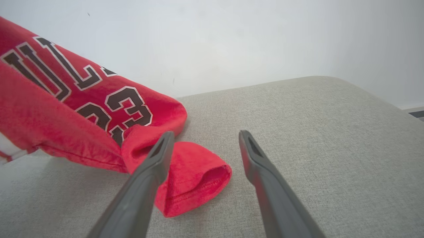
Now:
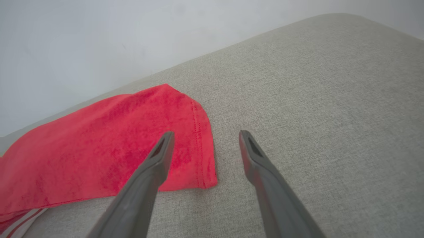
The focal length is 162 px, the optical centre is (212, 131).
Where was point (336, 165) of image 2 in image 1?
[310, 163]
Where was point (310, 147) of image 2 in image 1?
[294, 151]
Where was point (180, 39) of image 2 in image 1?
[205, 76]
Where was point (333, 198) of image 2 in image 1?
[306, 180]
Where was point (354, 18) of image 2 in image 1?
[339, 81]
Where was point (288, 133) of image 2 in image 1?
[281, 142]
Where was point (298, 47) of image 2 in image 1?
[295, 94]
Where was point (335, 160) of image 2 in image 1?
[310, 160]
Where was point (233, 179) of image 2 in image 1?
[239, 164]
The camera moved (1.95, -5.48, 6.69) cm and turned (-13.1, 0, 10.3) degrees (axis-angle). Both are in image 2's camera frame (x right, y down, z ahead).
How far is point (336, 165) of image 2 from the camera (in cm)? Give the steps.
Match in image 1: (310, 163)
Lens distortion: small
Corrected for the turn = (310, 163) rotated by (13.1, 0, -10.3) degrees = (310, 108)
Disparity in y = 108 − 165 = -57 px
Pixels from centre = 108 − 131 = -23 px
Depth = (focal length × move down − pixels from centre × move ahead) / disparity = (162 × (-5.48) − (-23) × 6.69) / (-57) = (-887.76 − (-153.87)) / (-57) = -733.89 / (-57) = 12.9 cm
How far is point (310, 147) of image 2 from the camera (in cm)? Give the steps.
Match in image 1: (294, 151)
Lens distortion: small
Corrected for the turn = (294, 151) rotated by (13.1, 0, -10.3) degrees = (294, 99)
Disparity in y = 99 − 147 = -48 px
Pixels from centre = 99 − 131 = -32 px
Depth = (focal length × move down − pixels from centre × move ahead) / disparity = (162 × (-5.48) − (-32) × 6.69) / (-48) = (-887.76 − (-214.08)) / (-48) = -673.68 / (-48) = 14.0 cm
